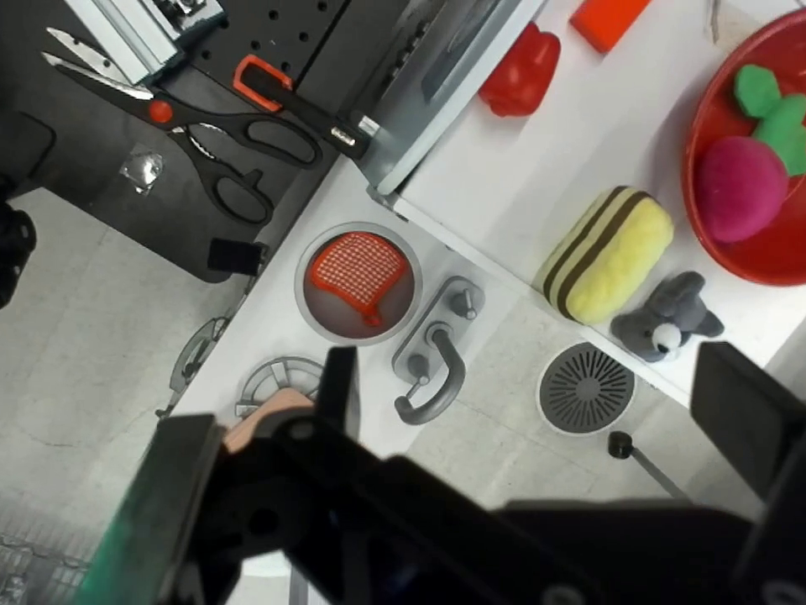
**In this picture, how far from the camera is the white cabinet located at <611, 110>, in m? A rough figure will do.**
I'd say 0.39 m.

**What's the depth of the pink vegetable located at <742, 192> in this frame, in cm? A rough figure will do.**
Looks like 37 cm.

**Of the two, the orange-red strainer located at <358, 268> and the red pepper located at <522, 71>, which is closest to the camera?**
The red pepper sits closer.

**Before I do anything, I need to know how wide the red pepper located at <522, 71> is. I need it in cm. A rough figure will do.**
Just about 3 cm.

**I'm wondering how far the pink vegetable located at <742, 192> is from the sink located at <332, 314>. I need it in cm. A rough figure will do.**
55 cm

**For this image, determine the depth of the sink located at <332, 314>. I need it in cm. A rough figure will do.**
About 81 cm from the camera.

